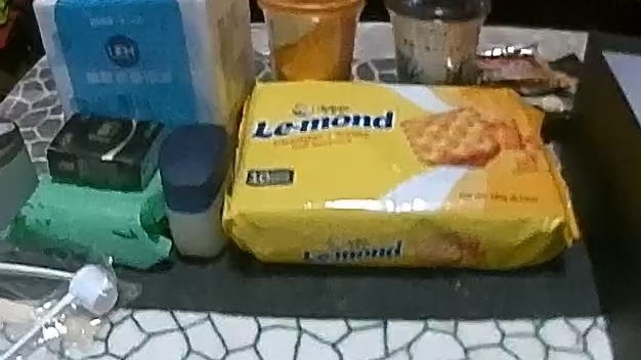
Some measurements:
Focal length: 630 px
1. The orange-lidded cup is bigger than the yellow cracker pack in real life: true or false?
False
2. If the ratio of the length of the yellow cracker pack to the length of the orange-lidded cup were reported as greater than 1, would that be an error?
No
